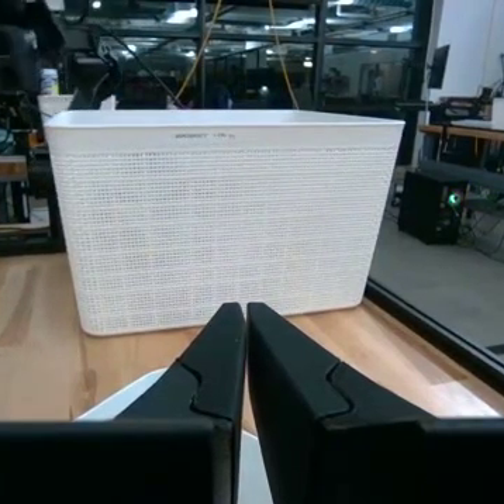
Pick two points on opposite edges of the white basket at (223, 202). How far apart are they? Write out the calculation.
Actual size ≈ 33.4 cm
Edge pixels: (63, 223), (380, 218)
Size in the image = √((380 - 63)² + (223 - 218)²) = 317 px
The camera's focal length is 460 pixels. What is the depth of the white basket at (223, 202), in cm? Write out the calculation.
Depth = focal length × actual size / size in the image = 460 × 33.4 / 317 = 48.5 cm
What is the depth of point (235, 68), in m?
4.578
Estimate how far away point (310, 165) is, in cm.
45.9
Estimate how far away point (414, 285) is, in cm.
285.2
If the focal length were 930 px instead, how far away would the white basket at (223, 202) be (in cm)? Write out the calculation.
Depth = focal length × actual size / size in the image = 930 × 33.4 / 317 = 98.0 cm
